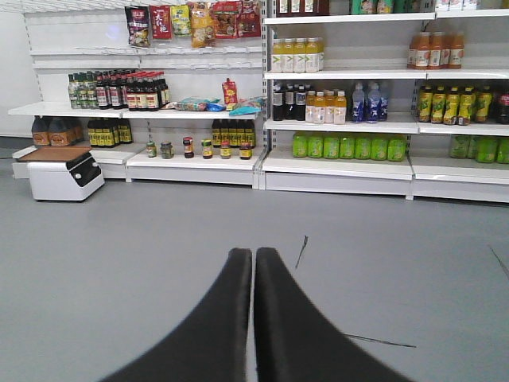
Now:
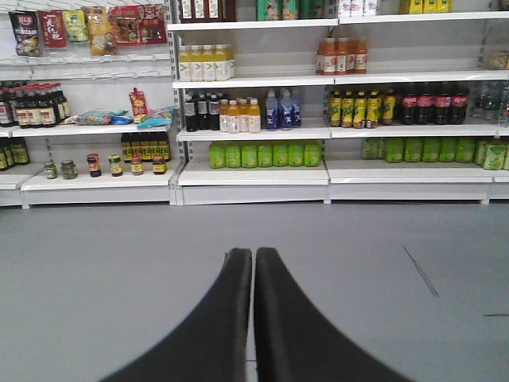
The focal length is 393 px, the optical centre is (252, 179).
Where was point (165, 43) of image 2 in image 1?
[258, 36]
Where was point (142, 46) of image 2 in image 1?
[238, 39]
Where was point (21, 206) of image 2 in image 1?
[125, 179]
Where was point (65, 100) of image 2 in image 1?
[167, 87]
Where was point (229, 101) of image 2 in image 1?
[316, 92]
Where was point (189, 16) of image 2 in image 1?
[285, 10]
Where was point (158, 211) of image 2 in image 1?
[241, 193]
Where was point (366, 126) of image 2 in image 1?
[457, 122]
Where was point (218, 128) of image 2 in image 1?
[303, 118]
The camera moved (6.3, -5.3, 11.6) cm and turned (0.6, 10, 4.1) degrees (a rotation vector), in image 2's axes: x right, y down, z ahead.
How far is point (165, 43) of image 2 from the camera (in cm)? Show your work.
Match in image 1: (258, 36)
Lens distortion: small
With the camera's turn undone = (258, 36) rotated by (-0.6, -10, -4.1) degrees = (179, 41)
Disparity in x = 179 - 165 = 14 px
Pixels from centre = 179 - 252 = -73 px
Depth = (focal length × move right - pixels from centre × move ahead) / disparity = (393 × 6.3 - (-73) × 11.6) / 14 = (2475.9 - (-846.8)) / 14 = 3322.7 / 14 = 237.3 cm
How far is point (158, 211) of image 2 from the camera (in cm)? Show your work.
Match in image 1: (241, 193)
Lens distortion: small
With the camera's turn undone = (241, 193) rotated by (-0.6, -10, -4.1) degrees = (173, 201)
Disparity in x = 173 - 158 = 15 px
Pixels from centre = 173 - 252 = -79 px
Depth = (focal length × move right - pixels from centre × move ahead) / disparity = (393 × 6.3 - (-79) × 11.6) / 15 = (2475.9 - (-916.4)) / 15 = 3392.3 / 15 = 226.2 cm
